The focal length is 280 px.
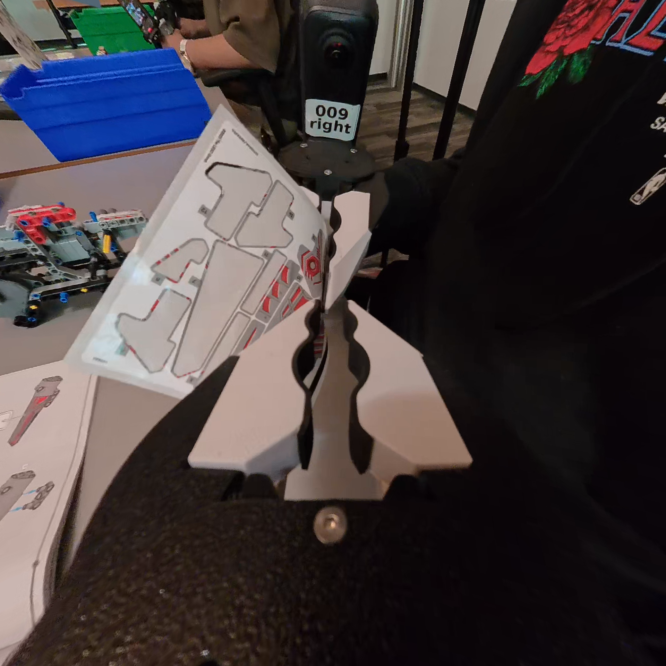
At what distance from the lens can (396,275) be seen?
31.5 cm

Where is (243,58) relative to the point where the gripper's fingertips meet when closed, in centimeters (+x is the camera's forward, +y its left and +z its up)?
(59.5, 24.0, 71.9)

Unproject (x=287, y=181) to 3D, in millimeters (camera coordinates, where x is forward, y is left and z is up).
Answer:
(134, 22, 73)

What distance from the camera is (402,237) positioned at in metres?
0.315

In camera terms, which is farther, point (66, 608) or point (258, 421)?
point (258, 421)

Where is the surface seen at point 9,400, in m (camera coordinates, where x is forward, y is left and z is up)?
(0.233, 0.270, -0.057)

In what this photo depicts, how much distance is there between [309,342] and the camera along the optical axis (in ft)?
0.342

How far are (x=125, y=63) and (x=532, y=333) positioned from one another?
2.871ft

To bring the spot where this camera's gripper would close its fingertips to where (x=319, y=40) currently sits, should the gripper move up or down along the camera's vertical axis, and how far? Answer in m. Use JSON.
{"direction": "up", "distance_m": 0.157}

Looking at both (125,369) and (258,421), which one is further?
(125,369)

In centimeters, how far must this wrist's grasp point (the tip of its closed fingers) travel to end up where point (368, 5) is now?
16.6

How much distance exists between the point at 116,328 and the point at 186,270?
1.26 inches

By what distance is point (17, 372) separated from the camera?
0.250 meters

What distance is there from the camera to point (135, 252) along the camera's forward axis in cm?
10.1

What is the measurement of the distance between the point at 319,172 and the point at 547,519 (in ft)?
0.723

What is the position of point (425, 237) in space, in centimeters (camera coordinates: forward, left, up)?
(31.7, -10.5, 10.8)

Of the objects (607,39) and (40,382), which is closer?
(607,39)

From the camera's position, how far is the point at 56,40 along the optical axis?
412.0 centimetres

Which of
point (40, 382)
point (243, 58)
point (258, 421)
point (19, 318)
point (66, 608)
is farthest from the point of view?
point (243, 58)

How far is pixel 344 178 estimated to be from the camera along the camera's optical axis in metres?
0.205

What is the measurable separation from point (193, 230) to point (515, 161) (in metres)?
0.215

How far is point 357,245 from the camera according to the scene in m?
0.173

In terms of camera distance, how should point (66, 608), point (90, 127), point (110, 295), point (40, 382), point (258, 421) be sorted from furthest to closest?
point (90, 127), point (40, 382), point (110, 295), point (258, 421), point (66, 608)

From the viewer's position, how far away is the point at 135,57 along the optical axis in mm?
569

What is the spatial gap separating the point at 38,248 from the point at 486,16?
11.154ft

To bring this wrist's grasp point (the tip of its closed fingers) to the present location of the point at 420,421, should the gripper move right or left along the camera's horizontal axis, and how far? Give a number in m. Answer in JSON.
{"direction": "right", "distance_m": 0.023}

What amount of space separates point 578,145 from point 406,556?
224 mm
